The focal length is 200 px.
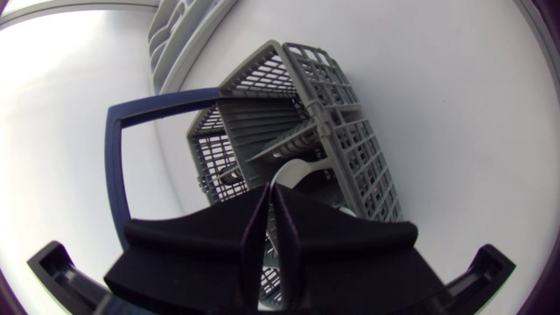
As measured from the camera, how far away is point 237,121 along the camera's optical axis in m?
0.161

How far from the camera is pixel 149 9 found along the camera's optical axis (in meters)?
0.568

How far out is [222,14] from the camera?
0.294 metres

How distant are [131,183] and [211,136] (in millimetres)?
507

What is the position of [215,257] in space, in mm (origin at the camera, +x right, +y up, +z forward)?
(-12, -25, 36)

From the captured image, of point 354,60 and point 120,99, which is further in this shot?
point 120,99

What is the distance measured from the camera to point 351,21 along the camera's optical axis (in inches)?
7.00

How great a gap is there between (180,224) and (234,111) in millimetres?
127

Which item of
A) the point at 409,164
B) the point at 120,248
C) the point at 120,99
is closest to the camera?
the point at 409,164

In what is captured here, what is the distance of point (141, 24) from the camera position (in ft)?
2.444

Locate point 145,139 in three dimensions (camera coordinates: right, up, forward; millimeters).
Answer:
(-450, 12, 606)

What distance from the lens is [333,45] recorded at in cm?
19.8

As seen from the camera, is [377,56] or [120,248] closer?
[377,56]

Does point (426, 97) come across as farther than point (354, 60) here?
No

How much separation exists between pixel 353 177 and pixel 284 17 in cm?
23.3

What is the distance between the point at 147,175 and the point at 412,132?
0.697 meters

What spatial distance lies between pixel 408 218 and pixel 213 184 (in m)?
0.219

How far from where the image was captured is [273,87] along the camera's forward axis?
183mm

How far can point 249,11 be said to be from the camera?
269 mm

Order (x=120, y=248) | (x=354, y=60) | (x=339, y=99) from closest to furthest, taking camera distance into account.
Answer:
(x=339, y=99)
(x=354, y=60)
(x=120, y=248)

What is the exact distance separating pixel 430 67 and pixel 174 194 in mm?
718

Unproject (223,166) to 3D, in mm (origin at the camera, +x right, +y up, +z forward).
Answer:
(-55, -27, 220)

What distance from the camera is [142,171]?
1.829 ft
